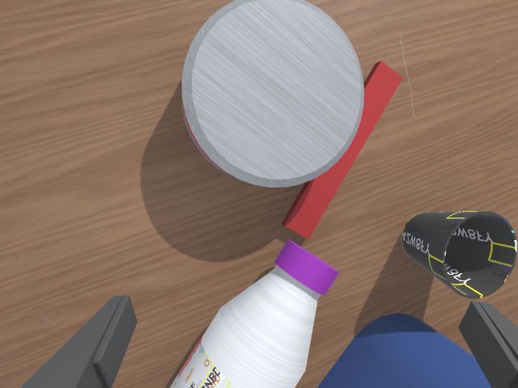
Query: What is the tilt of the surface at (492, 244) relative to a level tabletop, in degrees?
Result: 80 degrees.
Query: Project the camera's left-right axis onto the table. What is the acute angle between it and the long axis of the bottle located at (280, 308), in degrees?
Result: 56 degrees.
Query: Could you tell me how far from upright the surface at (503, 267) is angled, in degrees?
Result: 9 degrees.
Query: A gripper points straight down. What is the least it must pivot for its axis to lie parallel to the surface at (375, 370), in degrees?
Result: 0 degrees.
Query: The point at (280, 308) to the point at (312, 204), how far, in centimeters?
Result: 6 centimeters.
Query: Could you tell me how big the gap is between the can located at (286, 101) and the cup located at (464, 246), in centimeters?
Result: 7 centimeters.
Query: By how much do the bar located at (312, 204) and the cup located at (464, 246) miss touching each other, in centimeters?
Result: 5 centimeters.
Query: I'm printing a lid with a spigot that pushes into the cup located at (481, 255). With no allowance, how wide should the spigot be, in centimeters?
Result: 4 centimeters.
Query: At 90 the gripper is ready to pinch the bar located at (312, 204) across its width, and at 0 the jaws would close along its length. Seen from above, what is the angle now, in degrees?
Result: 59 degrees.
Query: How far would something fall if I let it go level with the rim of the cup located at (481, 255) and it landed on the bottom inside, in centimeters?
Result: 4 centimeters.
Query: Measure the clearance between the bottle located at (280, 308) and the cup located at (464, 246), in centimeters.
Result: 5 centimeters.
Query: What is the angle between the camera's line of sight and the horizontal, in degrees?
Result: 76 degrees.
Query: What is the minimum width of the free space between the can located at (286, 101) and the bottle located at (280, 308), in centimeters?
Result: 3 centimeters.
